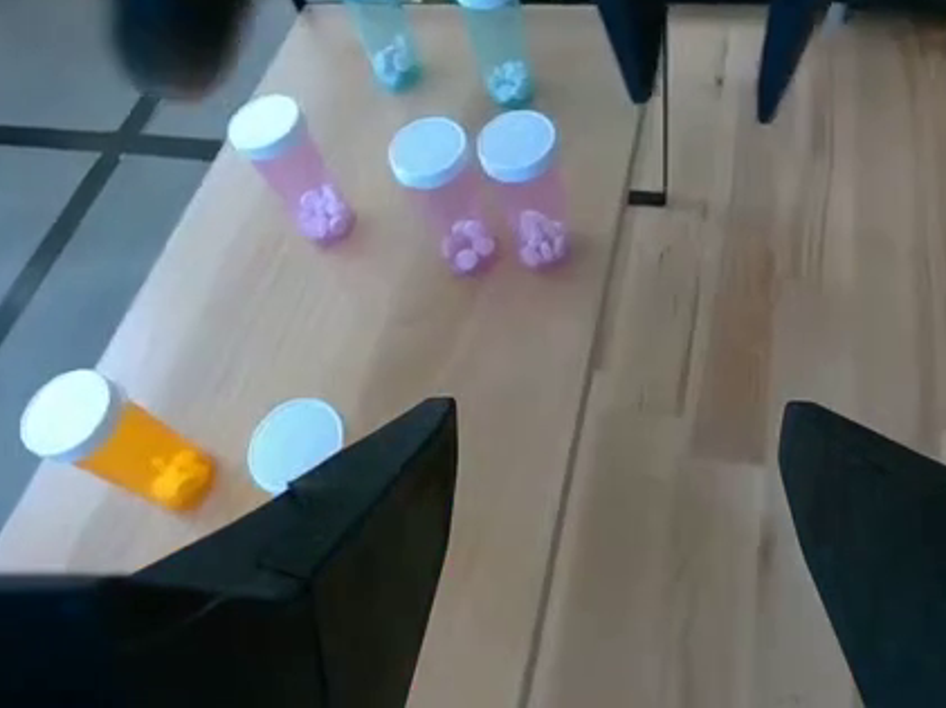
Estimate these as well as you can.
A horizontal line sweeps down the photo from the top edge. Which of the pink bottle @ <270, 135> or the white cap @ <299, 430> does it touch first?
The pink bottle.
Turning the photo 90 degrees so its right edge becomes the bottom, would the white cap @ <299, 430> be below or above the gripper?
Above.
